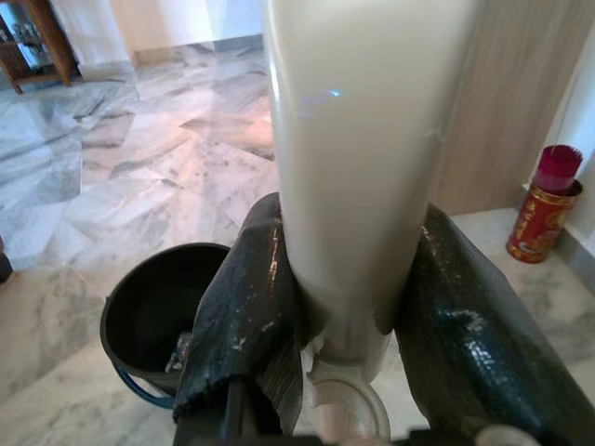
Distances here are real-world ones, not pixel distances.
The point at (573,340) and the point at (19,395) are 50.1 inches apart.
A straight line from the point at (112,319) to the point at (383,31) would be 30.0 inches long.
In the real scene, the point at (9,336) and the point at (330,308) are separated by 48.7 inches, point to point.
